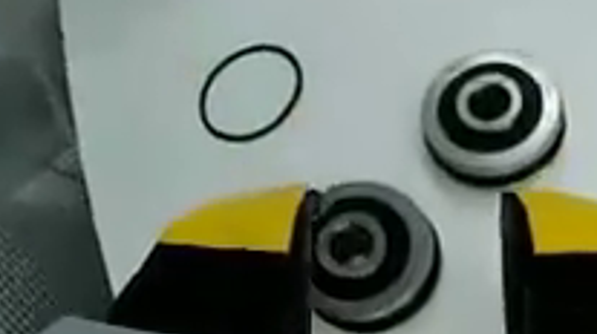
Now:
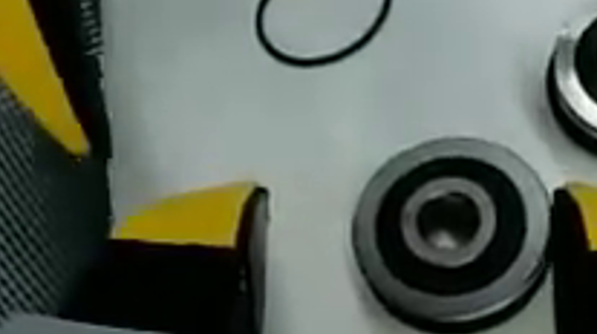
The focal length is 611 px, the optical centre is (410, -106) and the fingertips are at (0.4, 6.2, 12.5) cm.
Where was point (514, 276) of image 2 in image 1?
[402, 283]
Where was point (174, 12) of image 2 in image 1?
[131, 103]
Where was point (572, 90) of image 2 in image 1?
[437, 137]
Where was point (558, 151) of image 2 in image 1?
[439, 182]
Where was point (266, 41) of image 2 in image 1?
[209, 125]
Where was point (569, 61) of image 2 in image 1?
[433, 115]
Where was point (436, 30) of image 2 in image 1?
[343, 96]
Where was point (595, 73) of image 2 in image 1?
[454, 122]
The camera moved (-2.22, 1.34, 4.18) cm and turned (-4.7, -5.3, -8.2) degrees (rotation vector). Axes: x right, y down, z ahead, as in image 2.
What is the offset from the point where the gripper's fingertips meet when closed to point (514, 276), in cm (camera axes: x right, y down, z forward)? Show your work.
In image 1: (402, 283)
Lens distortion: too large to triangulate
Estimated depth ≈ 10.2 cm
Right of the camera ≈ 2.0 cm
Down from the camera ≈ 7.5 cm
Offset = (right, down, depth) - fingertips = (2.0, 7.5, 10.2) - (0.4, 6.2, 12.5) = (1.6, 1.3, -2.3) cm
Between the fingers? maybe
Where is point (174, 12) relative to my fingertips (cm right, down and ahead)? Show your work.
In image 1: (131, 103)
Lens distortion: too large to triangulate
Estimated depth ≈ 19.6 cm
Right of the camera ≈ -8.1 cm
Down from the camera ≈ 4.1 cm
Offset = (right, down, depth) - fingertips = (-8.1, 4.1, 19.6) - (0.4, 6.2, 12.5) = (-8.5, -2.1, 7.1) cm
Between the fingers? no
